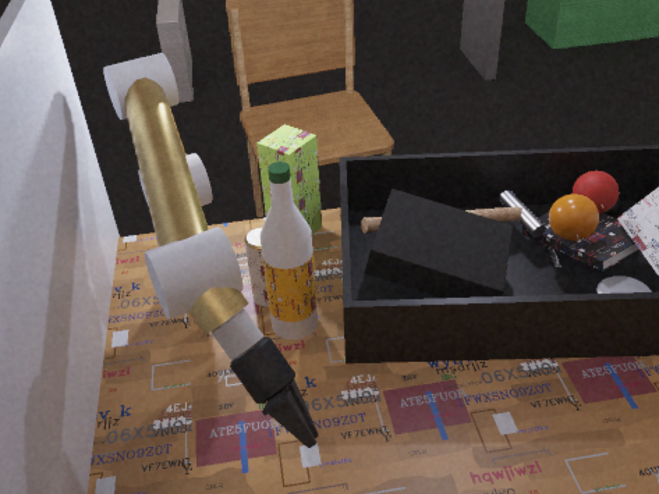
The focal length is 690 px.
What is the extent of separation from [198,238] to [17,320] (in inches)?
8.59

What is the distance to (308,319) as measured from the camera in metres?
1.085

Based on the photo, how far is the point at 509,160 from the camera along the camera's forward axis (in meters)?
1.283

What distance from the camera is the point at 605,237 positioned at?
1167mm

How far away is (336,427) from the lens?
3.180 ft

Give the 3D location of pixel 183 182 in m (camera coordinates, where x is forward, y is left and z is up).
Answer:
(0.910, 0.194, 0.085)

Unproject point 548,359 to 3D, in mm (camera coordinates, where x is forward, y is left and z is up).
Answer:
(1049, -329, -170)

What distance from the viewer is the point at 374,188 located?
1.321 meters

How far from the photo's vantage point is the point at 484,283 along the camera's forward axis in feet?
3.452

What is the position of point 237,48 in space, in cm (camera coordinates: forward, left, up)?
(224.1, 30.2, 65.3)

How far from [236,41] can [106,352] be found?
1.410 m

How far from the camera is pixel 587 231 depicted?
1.137 metres

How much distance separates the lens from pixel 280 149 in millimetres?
1164

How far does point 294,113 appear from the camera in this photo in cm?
236.6

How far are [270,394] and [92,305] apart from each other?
390 mm

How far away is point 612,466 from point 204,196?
27.83 inches

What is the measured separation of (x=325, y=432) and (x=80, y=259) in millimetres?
440
